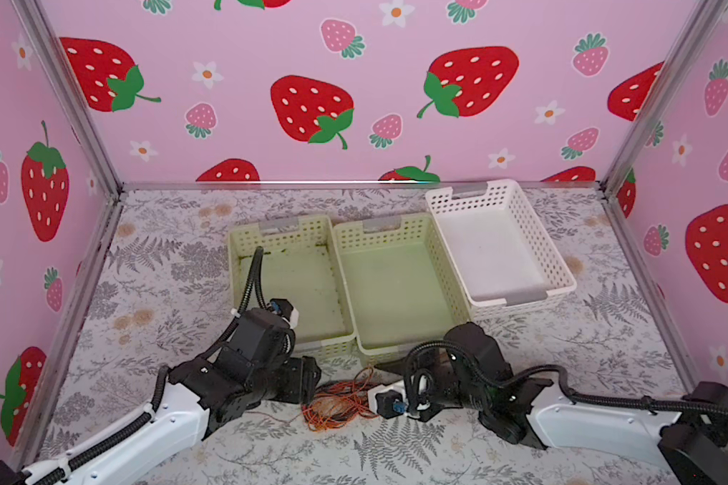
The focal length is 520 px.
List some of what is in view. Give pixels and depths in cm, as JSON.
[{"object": "white perforated basket", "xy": [493, 249], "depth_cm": 112.8}]
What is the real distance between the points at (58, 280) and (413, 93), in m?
0.811
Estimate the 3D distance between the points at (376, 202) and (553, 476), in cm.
64.7
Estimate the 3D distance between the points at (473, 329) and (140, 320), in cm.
64.5
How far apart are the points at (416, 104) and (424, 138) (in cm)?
9.6
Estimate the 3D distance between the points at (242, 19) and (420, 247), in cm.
56.8
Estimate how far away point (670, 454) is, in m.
0.455
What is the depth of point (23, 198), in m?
0.926
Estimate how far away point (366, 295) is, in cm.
102.9
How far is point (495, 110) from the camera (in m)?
1.118
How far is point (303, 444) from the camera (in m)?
0.864
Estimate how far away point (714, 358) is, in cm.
94.0
